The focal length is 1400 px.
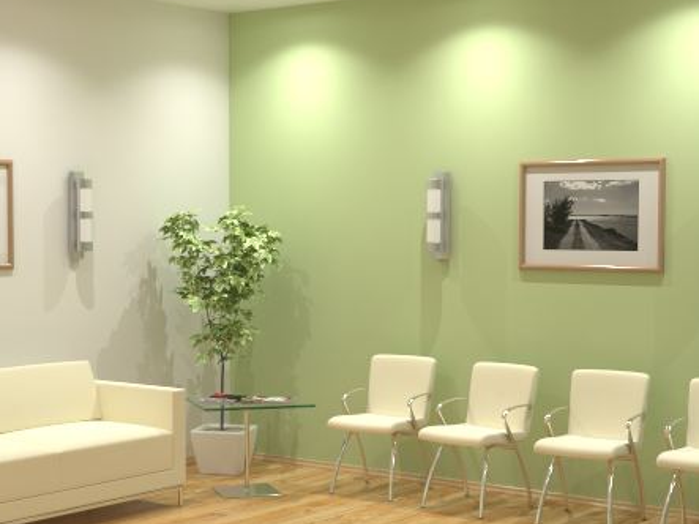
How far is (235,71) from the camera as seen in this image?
10.5 meters

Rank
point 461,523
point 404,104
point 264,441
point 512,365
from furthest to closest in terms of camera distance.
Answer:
1. point 264,441
2. point 404,104
3. point 512,365
4. point 461,523

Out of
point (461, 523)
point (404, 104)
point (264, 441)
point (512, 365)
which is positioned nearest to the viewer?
point (461, 523)

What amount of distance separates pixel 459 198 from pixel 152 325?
2.39 metres

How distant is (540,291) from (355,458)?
1.93 m

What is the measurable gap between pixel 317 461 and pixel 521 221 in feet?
7.94

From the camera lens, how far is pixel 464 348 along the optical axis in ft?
30.8

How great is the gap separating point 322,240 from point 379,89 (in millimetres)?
1166

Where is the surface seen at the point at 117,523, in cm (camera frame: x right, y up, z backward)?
(-138, -155, -823)

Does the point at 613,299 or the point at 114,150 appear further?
the point at 114,150

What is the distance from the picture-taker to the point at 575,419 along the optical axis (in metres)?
8.61

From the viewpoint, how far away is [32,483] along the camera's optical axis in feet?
25.4

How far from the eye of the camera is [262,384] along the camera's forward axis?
10448 mm

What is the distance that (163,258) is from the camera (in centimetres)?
1005

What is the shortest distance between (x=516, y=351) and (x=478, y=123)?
1517mm

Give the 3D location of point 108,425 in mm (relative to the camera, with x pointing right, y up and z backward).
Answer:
(-1504, -1018, -8656)

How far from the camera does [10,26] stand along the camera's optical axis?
350 inches

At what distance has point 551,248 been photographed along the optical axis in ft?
29.5

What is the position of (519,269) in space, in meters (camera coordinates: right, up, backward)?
(1.10, -0.05, -9.10)

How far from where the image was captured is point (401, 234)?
31.7 feet

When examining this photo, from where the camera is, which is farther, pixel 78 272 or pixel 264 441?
pixel 264 441

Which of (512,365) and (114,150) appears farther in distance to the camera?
(114,150)

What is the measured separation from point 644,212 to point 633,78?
32.4 inches
